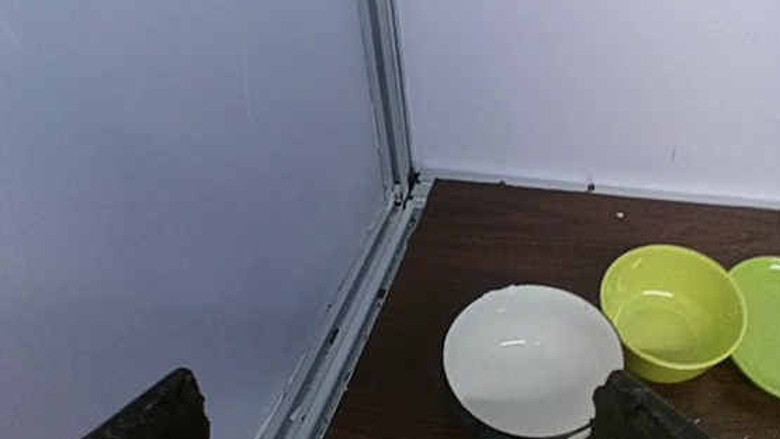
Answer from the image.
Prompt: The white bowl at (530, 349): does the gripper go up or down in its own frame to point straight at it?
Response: Down.

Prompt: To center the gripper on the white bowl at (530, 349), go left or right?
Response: Right.

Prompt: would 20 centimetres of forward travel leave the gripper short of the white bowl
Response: No.

